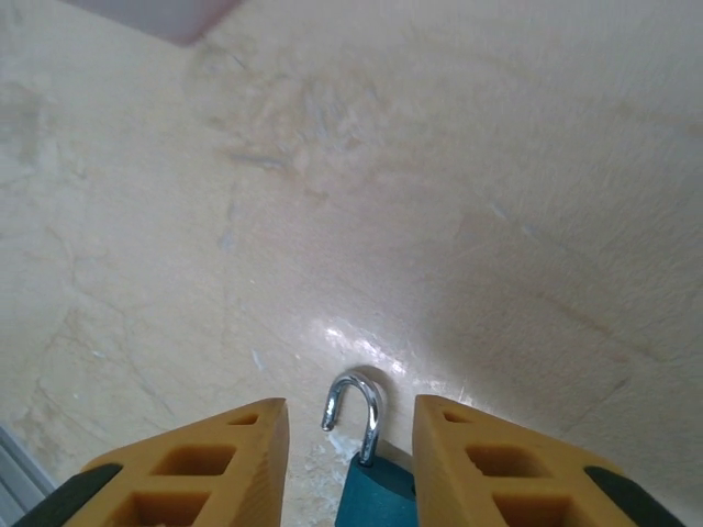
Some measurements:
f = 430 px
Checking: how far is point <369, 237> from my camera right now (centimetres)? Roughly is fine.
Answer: about 12 cm
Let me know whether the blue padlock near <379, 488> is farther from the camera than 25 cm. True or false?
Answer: false
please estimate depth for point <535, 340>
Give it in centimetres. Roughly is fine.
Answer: about 10 cm
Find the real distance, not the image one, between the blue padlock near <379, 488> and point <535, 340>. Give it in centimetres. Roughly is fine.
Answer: about 6 cm
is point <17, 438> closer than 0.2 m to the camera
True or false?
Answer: false
